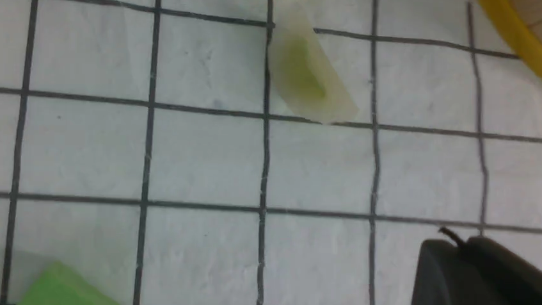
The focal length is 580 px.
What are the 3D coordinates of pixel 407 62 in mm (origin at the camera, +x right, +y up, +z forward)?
(63, 42, 271)

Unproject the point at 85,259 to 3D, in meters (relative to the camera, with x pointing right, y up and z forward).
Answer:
(-0.071, -0.041, 0.217)

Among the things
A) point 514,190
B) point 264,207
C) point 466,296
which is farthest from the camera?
point 514,190

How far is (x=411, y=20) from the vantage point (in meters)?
0.275

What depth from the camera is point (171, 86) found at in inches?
9.33

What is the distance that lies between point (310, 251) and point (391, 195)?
45 millimetres

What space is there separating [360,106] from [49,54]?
0.134 m

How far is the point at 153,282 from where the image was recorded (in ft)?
0.733

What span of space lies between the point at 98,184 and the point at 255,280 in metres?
0.074

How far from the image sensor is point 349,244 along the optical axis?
248mm

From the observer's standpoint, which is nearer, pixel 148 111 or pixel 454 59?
pixel 148 111

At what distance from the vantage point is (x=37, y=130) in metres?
0.219

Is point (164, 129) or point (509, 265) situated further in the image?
point (164, 129)

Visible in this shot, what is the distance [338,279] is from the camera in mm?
245

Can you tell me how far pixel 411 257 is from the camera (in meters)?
0.256

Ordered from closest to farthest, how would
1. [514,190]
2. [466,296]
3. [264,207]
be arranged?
[466,296]
[264,207]
[514,190]

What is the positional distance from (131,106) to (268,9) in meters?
0.075

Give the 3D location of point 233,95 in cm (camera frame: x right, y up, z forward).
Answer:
(-1.6, 2.4, 24.4)

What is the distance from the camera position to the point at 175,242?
0.749ft

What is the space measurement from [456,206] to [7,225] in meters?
0.189

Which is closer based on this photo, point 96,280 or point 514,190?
point 96,280

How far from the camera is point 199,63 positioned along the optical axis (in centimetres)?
24.2

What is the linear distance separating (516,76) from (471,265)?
0.206 meters
